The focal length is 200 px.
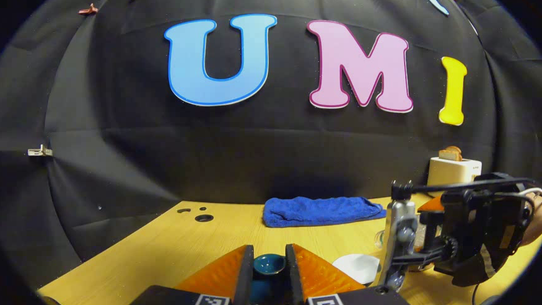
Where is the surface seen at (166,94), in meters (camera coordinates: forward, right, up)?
(0.503, -0.299, 0.191)

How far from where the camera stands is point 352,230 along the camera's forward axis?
0.43 metres

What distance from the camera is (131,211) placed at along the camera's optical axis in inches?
23.89

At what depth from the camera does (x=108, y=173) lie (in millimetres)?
555

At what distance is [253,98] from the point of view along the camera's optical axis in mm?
517

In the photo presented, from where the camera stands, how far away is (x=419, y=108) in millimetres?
525

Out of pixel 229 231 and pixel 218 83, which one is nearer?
pixel 229 231

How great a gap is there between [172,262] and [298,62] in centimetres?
60.7

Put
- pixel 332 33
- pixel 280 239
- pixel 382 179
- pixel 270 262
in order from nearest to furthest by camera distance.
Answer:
pixel 270 262 → pixel 280 239 → pixel 332 33 → pixel 382 179

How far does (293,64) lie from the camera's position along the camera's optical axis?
0.49 metres

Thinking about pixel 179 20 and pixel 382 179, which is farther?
pixel 382 179

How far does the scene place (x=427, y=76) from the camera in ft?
1.61

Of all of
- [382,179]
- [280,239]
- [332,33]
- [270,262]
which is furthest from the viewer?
[382,179]

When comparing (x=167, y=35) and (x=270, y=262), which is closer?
(x=270, y=262)

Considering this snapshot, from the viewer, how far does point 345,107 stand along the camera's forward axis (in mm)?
531

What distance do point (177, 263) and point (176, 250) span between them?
4.7cm

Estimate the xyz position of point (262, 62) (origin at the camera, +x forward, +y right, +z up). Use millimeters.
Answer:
(484, -21, 269)

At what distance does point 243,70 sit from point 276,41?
134 mm

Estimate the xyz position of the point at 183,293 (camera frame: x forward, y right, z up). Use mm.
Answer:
(60, -38, -69)

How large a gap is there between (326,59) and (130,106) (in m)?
0.61

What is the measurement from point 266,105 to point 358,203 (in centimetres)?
43.9

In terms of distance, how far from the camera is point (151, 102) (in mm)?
508

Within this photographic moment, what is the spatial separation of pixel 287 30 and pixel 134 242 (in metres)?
0.73
